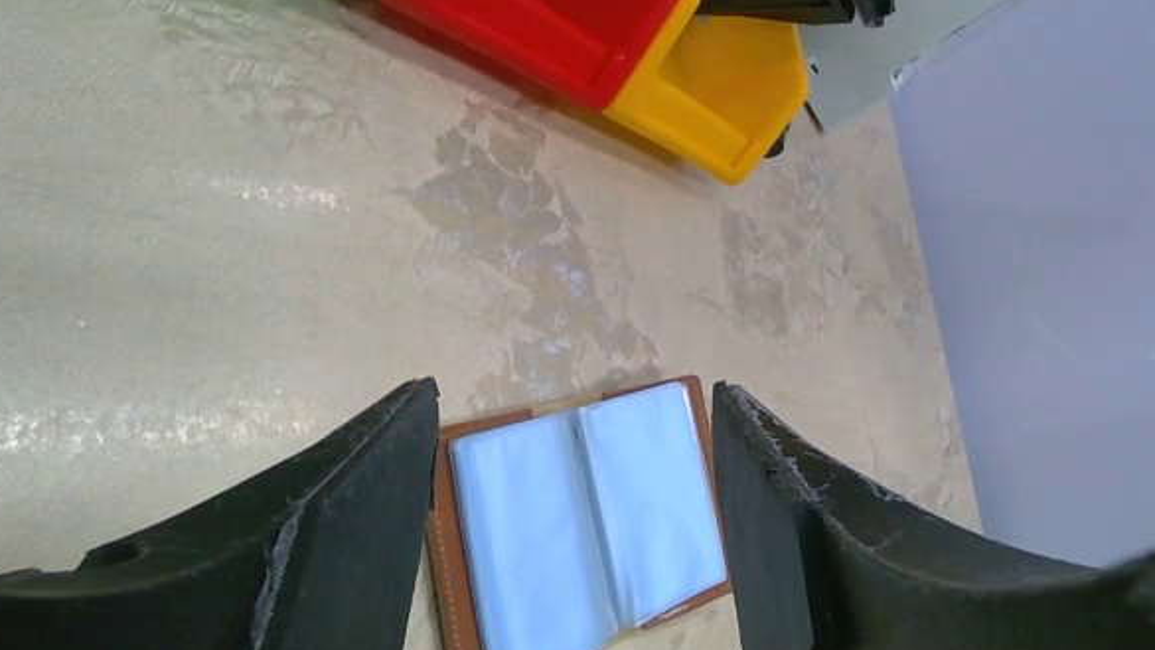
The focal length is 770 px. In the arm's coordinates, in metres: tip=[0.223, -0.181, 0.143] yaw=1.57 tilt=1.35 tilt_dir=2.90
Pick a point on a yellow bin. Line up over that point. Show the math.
Yellow bin: pixel (717, 85)
Spot straight below the gripper: (257, 468)
Offset right in the image ≈ 0.222 m
Offset up in the image ≈ 0.246 m
Image right, in the arm's axes = (cos(yaw), sin(yaw)) = (cos(1.57), sin(1.57)) = (0.001, 1.000)
Image up, in the arm's axes = (-sin(yaw), cos(yaw)) = (-1.000, 0.001)
Move = offset right × image right + offset up × image up = 0.222 × (0.001, 1.000) + 0.246 × (-1.000, 0.001) = (-0.246, 0.222) m
New position = tip + move = (0.223, -0.181) + (-0.246, 0.222) = (-0.023, 0.041) m
Distance to move = √((-0.246)² + 0.222²) = 0.331 m
Lined up before moving (within 0.02 m)? 0.331 ≥ 0.02, so no
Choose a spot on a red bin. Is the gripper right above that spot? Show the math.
Red bin: pixel (516, 16)
Spot straight below the gripper: (257, 468)
Offset right in the image ≈ 0.053 m
Offset up in the image ≈ 0.179 m
Image right, in the arm's axes = (cos(yaw), sin(yaw)) = (cos(1.57), sin(1.57)) = (0.001, 1.000)
Image up, in the arm's axes = (-sin(yaw), cos(yaw)) = (-1.000, 0.001)
Move = offset right × image right + offset up × image up = 0.053 × (0.001, 1.000) + 0.179 × (-1.000, 0.001) = (-0.179, 0.053) m
New position = tip + move = (0.223, -0.181) + (-0.179, 0.053) = (0.044, -0.128) m
Distance to move = √((-0.179)² + 0.053²) = 0.187 m
Lined up (within 0.02 m)? 0.187 ≥ 0.02, so no
